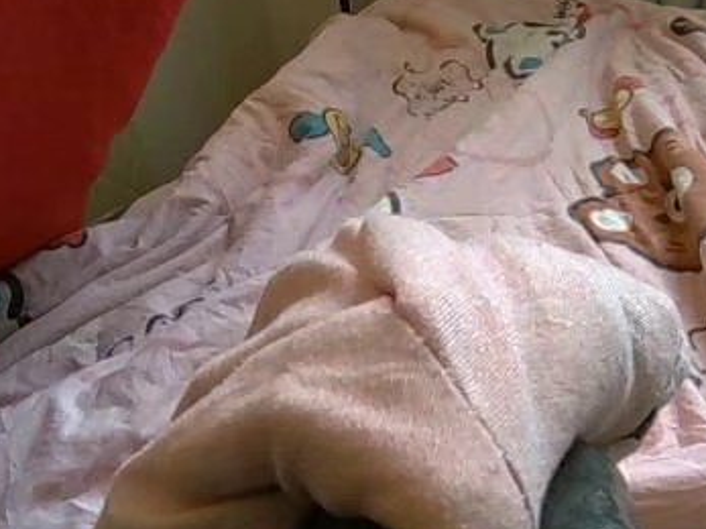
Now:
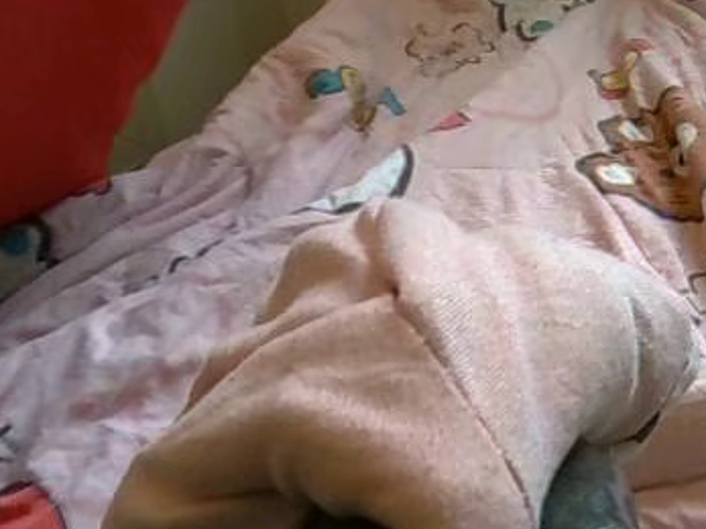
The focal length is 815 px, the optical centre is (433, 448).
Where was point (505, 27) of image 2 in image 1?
[494, 64]
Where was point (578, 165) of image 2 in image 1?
[571, 211]
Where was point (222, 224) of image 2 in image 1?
[202, 279]
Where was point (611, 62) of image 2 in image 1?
[602, 99]
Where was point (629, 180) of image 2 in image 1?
[624, 226]
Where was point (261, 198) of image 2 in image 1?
[242, 250]
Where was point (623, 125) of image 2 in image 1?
[616, 167]
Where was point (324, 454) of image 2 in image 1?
on the gripper
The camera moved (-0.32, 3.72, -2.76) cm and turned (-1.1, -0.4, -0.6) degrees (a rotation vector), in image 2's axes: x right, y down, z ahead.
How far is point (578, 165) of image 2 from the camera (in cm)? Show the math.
Match in image 1: (571, 211)
Lens distortion: small
With the camera's turn undone = (571, 211) rotated by (1.1, 0.4, 0.6) degrees = (580, 195)
Parallax in y = 195 - 165 = 30 px
Pixels from centre = 195 - 448 = -253 px
Depth = (focal length × move down - pixels from centre × move ahead) / parallax = (815 × 3.72 - (-253) × (-2.76)) / 30 = (3031.8 - 698.28) / 30 = 2333.52 / 30 = 77.8 cm
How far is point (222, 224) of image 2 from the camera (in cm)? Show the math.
Match in image 1: (202, 279)
Lens distortion: small
With the camera's turn undone = (202, 279) rotated by (1.1, 0.4, 0.6) degrees = (209, 261)
Parallax in y = 261 - 224 = 37 px
Pixels from centre = 261 - 448 = -187 px
Depth = (focal length × move down - pixels from centre × move ahead) / parallax = (815 × 3.72 - (-187) × (-2.76)) / 37 = (3031.8 - 516.12) / 37 = 2515.68 / 37 = 68.0 cm
